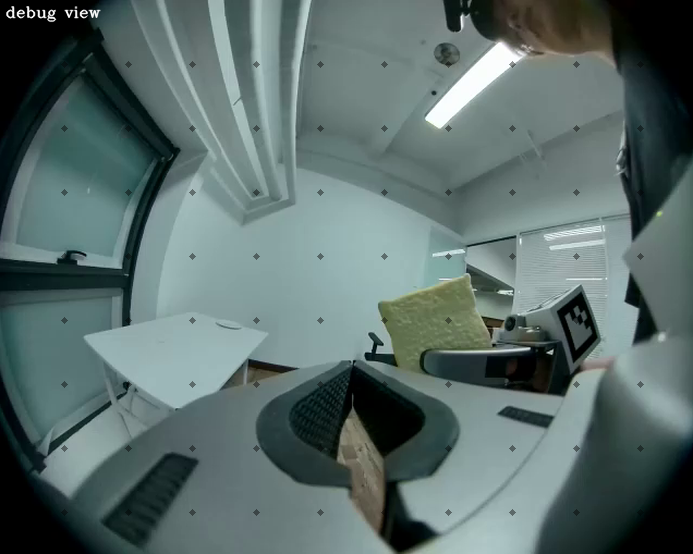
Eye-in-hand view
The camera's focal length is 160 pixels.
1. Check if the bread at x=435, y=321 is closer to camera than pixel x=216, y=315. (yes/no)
yes
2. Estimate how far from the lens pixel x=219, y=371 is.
1.5 feet
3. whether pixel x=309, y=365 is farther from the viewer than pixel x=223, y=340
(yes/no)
yes
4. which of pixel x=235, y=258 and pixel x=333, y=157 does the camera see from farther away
pixel x=333, y=157
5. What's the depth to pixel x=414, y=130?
5.5 feet
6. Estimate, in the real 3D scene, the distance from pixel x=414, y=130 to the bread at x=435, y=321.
8.8 feet
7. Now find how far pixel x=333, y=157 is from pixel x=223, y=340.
8.1 feet
